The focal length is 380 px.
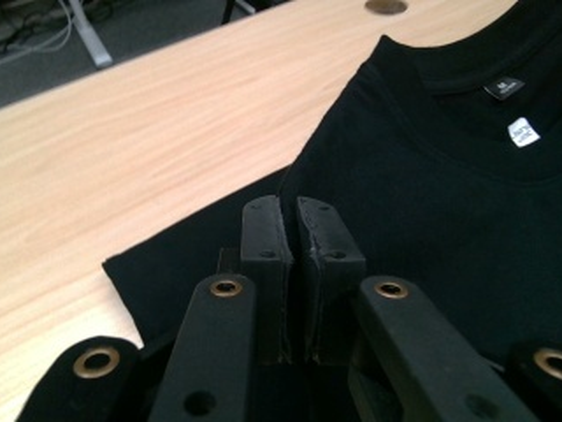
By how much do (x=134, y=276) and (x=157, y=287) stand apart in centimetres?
1.6

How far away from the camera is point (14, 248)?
9.93 inches

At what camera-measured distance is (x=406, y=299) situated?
7.1cm

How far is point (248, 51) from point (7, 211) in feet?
0.912

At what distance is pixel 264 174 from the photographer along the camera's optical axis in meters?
0.294

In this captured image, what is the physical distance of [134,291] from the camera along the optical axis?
0.711 ft

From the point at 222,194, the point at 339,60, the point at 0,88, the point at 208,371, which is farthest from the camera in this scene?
the point at 0,88

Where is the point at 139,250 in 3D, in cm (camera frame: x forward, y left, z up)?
(23.3, 8.9, -2.5)

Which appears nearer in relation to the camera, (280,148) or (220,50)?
(280,148)

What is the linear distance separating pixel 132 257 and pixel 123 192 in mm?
76

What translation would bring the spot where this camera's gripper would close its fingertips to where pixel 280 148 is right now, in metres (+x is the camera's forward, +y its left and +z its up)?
(0.198, 0.003, 0.058)

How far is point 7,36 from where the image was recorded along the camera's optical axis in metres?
1.740

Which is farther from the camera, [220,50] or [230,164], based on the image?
[220,50]

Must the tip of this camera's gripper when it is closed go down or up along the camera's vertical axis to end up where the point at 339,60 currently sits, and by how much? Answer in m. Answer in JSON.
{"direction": "up", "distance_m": 0.161}

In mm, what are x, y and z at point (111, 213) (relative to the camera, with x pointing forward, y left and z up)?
(272, 125, -2)

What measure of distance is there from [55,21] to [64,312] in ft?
6.960

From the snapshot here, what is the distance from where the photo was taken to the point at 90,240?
0.257 meters

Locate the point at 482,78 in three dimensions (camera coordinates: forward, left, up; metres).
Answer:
(0.264, -0.134, 0.089)

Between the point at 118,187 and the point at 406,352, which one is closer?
the point at 406,352

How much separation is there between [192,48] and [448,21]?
0.288 m

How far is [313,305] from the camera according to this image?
0.084m

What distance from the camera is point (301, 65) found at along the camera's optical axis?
15.26 inches

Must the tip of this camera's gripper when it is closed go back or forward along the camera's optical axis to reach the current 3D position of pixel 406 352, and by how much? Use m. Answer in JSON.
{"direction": "back", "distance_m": 0.056}

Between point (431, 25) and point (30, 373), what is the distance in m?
0.485

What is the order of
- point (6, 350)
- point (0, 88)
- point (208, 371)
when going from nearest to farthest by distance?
point (208, 371)
point (6, 350)
point (0, 88)

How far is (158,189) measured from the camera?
11.26 inches

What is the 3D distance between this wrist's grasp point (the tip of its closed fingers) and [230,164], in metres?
0.198
